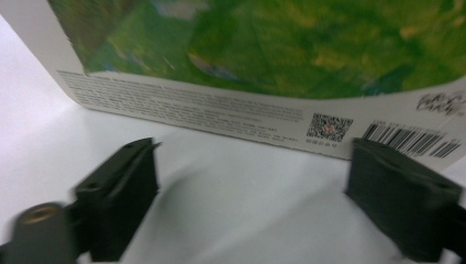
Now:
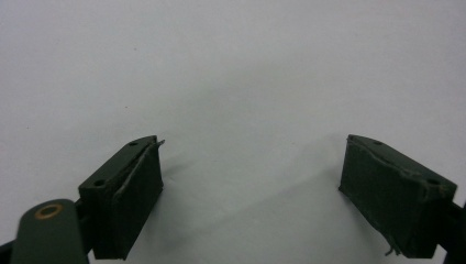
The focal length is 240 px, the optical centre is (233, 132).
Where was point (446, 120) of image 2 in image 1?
[266, 146]
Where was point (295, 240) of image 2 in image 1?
out of view
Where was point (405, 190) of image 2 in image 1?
on the gripper
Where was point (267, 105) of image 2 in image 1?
[90, 153]
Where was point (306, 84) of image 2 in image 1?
[135, 126]
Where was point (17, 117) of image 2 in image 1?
out of view
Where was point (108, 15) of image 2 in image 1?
out of view
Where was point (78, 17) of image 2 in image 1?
out of view
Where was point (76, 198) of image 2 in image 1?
on the gripper
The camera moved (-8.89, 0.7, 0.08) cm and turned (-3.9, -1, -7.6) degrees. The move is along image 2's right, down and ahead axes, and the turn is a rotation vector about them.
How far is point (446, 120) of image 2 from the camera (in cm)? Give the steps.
In image 1: (266, 146)
Lens distortion: small
Without the rotation = (266, 146) rotated by (3.9, 1, 7.6) degrees = (269, 134)
Shift in x = 269 - 446 = -177 px
Pixels from centre = 269 - 233 = 36 px
Depth = (focal length · move right - pixels from centre · move ahead) / shift = (240 · (-8.89) - 36 · 0.08) / (-177) = (-2133.6 - 2.88) / (-177) = -2136.48 / (-177) = 12.1 cm
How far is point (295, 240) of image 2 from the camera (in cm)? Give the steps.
In image 1: out of view, so can't triangulate
Estimated depth ≈ 9.3 cm
